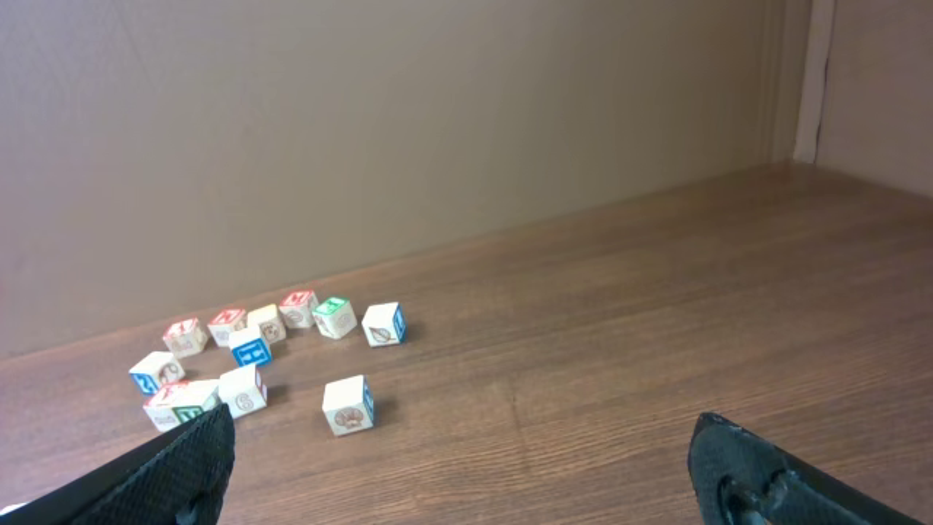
The pale cream cube near column 347, row 407 is roughly 0.036 m across.
The real width of the blue-lettered cube near column 384, row 320 is roughly 0.038 m.
The camera is separated from the blue-lettered cube near column 384, row 320 by 0.443 m.
